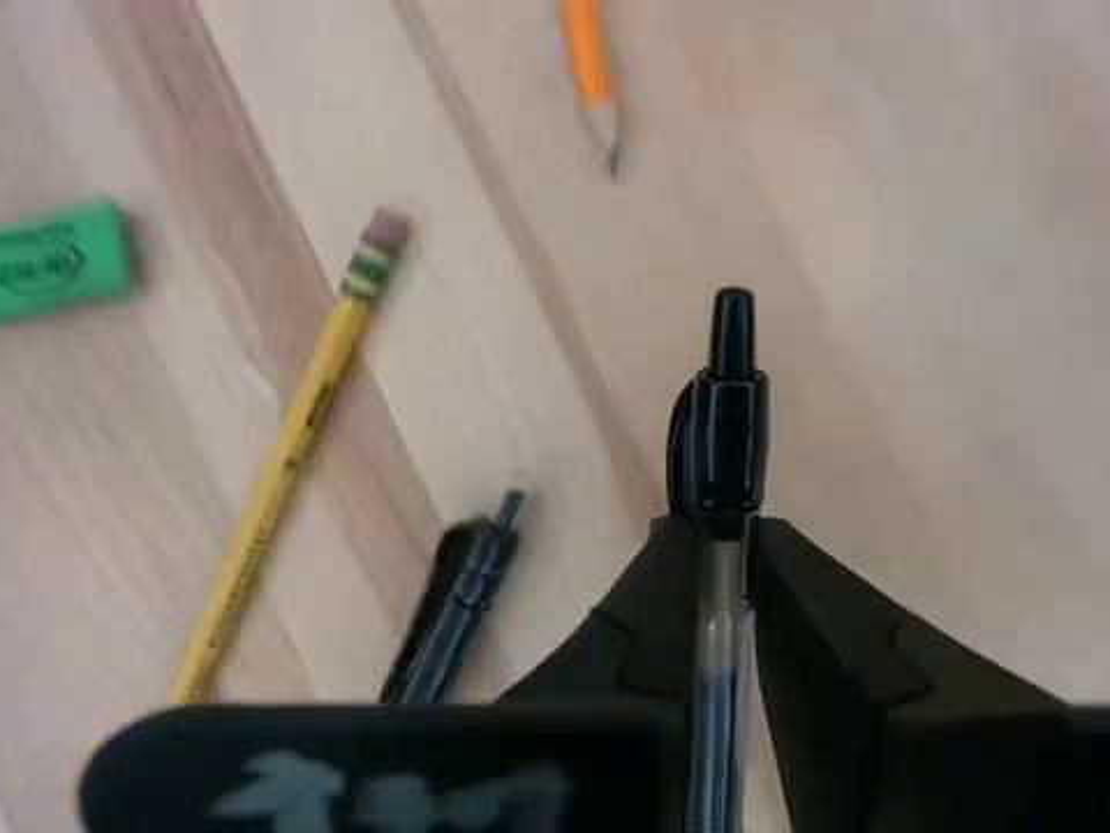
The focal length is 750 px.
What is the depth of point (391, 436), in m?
0.166
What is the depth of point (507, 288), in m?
0.161
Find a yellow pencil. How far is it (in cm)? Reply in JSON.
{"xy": [387, 232], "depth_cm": 16.1}
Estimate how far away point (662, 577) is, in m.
0.083
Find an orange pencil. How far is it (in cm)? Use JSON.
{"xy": [609, 126], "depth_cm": 15.4}
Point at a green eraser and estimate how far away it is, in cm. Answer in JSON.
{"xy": [42, 264], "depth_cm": 17.1}
